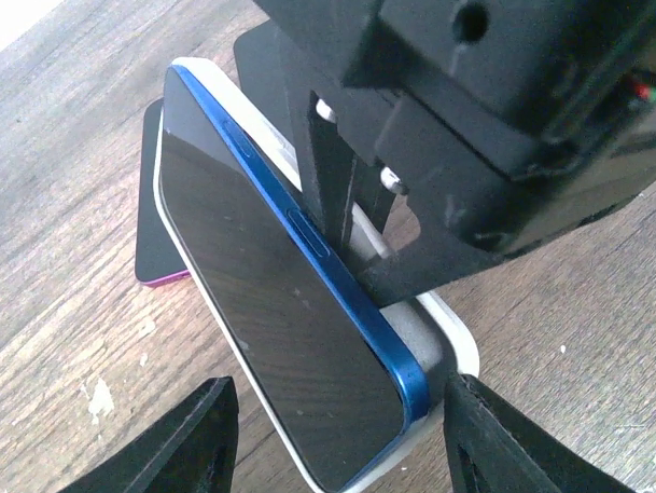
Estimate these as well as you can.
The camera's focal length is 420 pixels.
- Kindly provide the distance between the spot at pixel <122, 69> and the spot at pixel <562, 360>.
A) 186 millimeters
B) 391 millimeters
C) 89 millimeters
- B
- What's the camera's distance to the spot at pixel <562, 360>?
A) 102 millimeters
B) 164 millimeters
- B
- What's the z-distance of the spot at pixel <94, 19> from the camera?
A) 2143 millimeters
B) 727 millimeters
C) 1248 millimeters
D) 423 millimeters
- D
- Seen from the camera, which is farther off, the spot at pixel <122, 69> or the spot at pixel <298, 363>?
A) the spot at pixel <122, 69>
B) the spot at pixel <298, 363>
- A
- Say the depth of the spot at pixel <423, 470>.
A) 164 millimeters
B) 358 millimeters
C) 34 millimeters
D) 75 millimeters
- A
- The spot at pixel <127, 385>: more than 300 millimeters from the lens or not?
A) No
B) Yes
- A
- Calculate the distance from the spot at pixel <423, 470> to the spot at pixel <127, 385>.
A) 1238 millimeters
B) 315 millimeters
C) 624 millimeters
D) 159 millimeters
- D
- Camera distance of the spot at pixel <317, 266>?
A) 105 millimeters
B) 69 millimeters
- A
